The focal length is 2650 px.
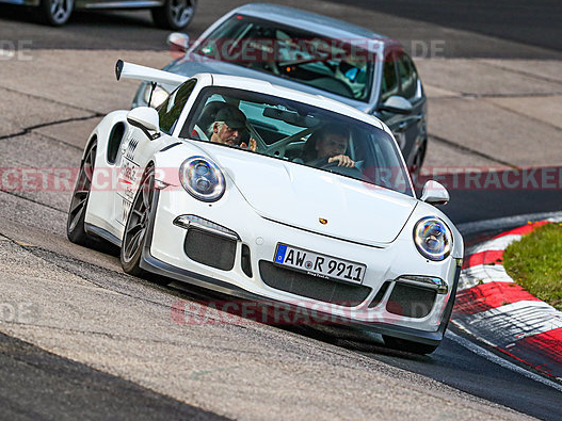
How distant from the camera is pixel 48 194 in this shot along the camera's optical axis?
20.2 metres

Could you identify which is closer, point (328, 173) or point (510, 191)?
point (328, 173)

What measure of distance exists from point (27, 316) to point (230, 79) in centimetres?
569

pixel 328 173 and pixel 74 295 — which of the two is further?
pixel 328 173

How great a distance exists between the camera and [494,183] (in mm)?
28182

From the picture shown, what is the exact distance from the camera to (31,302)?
1181 cm

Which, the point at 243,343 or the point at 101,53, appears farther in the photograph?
the point at 101,53

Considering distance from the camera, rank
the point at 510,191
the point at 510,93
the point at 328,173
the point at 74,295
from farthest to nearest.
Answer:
the point at 510,93 → the point at 510,191 → the point at 328,173 → the point at 74,295

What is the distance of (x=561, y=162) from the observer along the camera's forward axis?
1240 inches

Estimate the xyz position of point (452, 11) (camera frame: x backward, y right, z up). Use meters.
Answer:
(-48.46, 3.14, 3.65)

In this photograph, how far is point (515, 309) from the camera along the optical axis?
18.1 meters

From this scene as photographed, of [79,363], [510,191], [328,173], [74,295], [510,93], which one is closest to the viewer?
[79,363]

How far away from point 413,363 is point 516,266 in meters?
6.43

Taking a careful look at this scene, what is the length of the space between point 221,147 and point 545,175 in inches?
591

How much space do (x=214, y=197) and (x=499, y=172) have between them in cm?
1563

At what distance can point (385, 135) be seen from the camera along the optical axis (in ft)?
55.3

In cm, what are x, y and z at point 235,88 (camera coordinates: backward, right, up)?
(-1652, -29, 76)

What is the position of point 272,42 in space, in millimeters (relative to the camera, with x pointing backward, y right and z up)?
(-23811, -77, 1515)

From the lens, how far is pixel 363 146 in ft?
53.6

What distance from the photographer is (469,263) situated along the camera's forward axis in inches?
819

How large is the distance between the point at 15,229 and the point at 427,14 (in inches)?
1227

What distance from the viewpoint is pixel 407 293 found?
46.4ft

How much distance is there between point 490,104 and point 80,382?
25629mm
